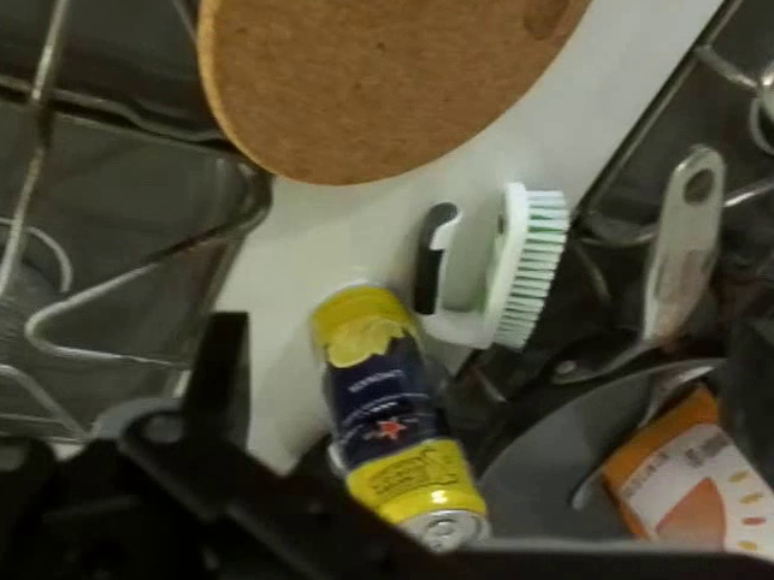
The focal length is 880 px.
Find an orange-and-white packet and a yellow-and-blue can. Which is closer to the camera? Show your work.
Orange-and-white packet: pixel (710, 483), depth ≈ 49.6 cm
Yellow-and-blue can: pixel (395, 412), depth ≈ 40.3 cm
Comparison: 40.3 < 49.6
Answer: yellow-and-blue can
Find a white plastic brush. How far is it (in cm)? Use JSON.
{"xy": [524, 273], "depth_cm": 43.6}
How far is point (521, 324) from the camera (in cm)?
46.6
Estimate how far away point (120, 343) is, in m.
0.465
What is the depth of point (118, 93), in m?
0.370
